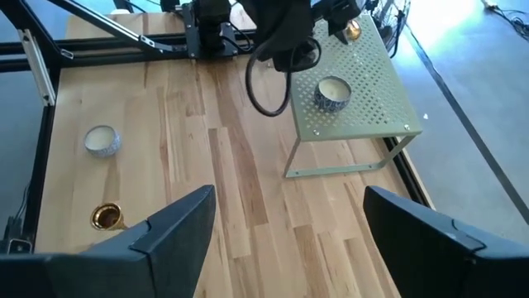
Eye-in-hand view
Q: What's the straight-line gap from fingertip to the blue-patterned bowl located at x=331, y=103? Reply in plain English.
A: Right now, the blue-patterned bowl located at x=331, y=103 is 37.5 cm from the gripper tips.
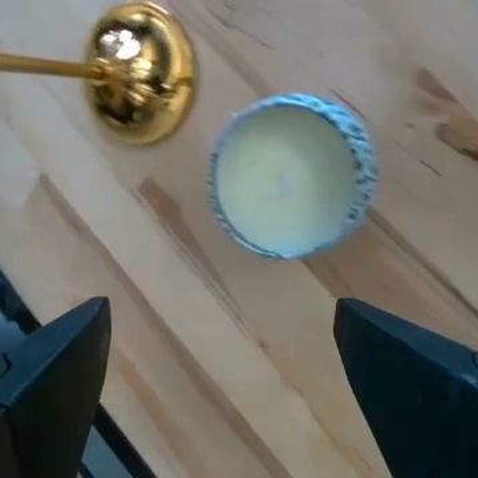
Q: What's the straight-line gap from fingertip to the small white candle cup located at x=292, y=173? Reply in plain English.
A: Right now, the small white candle cup located at x=292, y=173 is 7.5 cm from the gripper tips.
